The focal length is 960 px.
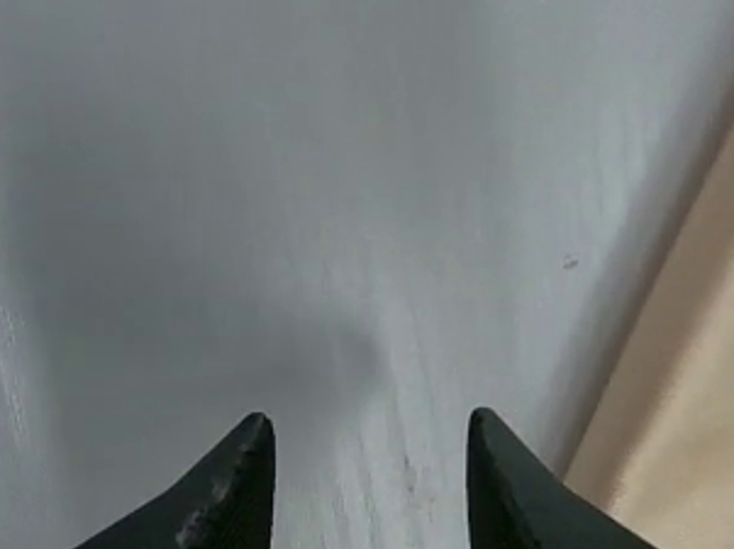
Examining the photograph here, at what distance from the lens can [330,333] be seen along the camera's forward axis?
163mm

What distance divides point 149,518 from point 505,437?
5.2cm

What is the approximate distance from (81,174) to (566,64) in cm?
8.5

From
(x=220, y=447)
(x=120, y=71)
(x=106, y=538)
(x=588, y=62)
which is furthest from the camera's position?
(x=588, y=62)

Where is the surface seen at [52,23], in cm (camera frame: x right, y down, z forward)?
(-4.7, -3.7, 14.3)

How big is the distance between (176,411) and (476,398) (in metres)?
0.054

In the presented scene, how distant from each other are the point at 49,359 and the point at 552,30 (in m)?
0.101

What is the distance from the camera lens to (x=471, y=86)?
0.164 metres

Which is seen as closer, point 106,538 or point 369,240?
point 106,538

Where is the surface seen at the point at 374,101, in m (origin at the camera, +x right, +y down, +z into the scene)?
(0.001, -0.029, 0.160)

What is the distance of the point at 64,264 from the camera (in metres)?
0.149

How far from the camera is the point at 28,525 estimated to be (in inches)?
6.01

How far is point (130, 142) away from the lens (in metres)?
0.149

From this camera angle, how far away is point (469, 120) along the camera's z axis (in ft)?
0.542

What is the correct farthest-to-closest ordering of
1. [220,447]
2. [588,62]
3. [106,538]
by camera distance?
[588,62], [220,447], [106,538]

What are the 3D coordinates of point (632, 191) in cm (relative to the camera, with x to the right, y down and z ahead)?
(4.9, -1.5, 17.7)

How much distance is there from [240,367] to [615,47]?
87mm

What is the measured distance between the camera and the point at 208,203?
15.4 centimetres

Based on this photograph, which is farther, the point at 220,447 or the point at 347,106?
the point at 347,106

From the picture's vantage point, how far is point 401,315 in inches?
6.56

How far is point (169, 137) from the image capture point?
5.92 inches

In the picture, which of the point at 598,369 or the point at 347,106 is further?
the point at 598,369
